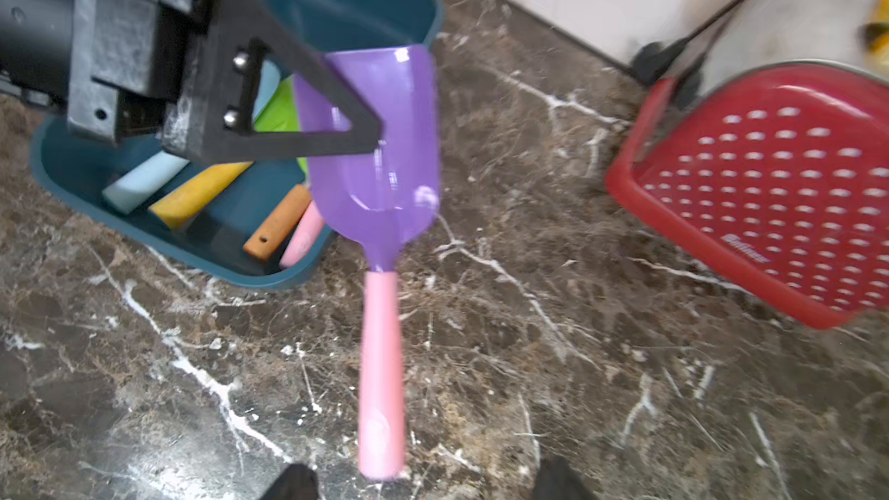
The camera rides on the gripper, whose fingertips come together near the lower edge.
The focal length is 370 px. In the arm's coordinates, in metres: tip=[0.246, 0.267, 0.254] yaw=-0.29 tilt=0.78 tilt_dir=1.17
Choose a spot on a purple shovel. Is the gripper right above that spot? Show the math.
Purple shovel: pixel (375, 193)
Spot straight below the gripper: (407, 439)
Gap right in the image ~ -0.021 m
Gap up in the image ~ 0.114 m
Image right, in the arm's axes = (cos(yaw), sin(yaw)) = (cos(-0.29), sin(-0.29)) = (0.958, -0.286)
Image up, in the arm's axes = (-sin(yaw), cos(yaw)) = (0.286, 0.958)
Move = gap right * image right + gap up * image up = -0.021 * (0.958, -0.286) + 0.114 * (0.286, 0.958) = (0.012, 0.115) m
New position = tip + move = (0.246, 0.267) + (0.012, 0.115) = (0.258, 0.382) m
Length of the move = sqrt(0.012**2 + 0.115**2) = 0.116 m
Lined up (within 0.02 m)? 0.116 >= 0.02, so no
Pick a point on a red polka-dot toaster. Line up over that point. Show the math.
Red polka-dot toaster: pixel (795, 181)
Spot straight below the gripper: (407, 439)
Gap right in the image ~ 0.306 m
Gap up in the image ~ 0.174 m
Image right, in the arm's axes = (cos(yaw), sin(yaw)) = (cos(-0.29), sin(-0.29)) = (0.958, -0.286)
Image up, in the arm's axes = (-sin(yaw), cos(yaw)) = (0.286, 0.958)
Move = gap right * image right + gap up * image up = 0.306 * (0.958, -0.286) + 0.174 * (0.286, 0.958) = (0.343, 0.079) m
New position = tip + move = (0.246, 0.267) + (0.343, 0.079) = (0.589, 0.346) m
Length of the move = sqrt(0.343**2 + 0.079**2) = 0.352 m
Lined up before moving (within 0.02 m)? 0.352 >= 0.02, so no
